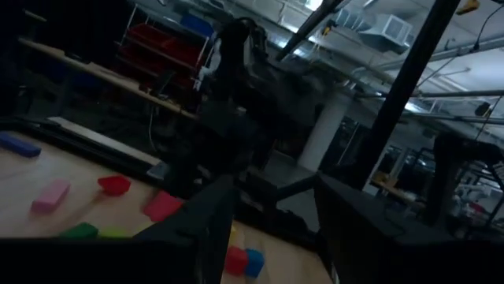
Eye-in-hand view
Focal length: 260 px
To move the view from the red bar block at (237, 257) over to the pink bar at (44, 205), should the camera pan right or left?
[A] left
[B] right
[A]
Which way does the red bar block at (237, 257) slide in the picture if it's pulled toward the pink bar at (44, 205), right or left?
[A] left
[B] right
[A]
Suppose the picture is drawn on a screen starting at its bottom row. Which shows up first, the red bar block at (237, 257) or the pink bar at (44, 205)?
[A] the red bar block
[B] the pink bar
[A]
In OpenGL-style texture coordinates with v = 0 at the bottom of the image, which has the smaller v, the red bar block at (237, 257) or the pink bar at (44, 205)?
[A] the pink bar
[B] the red bar block
[B]
